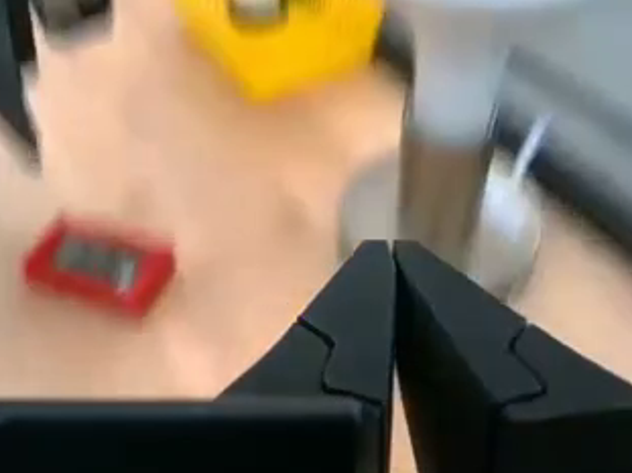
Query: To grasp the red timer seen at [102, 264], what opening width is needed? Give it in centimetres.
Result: 3.5
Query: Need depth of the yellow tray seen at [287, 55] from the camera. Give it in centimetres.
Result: 40.7
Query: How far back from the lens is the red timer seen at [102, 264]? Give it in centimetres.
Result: 30.3
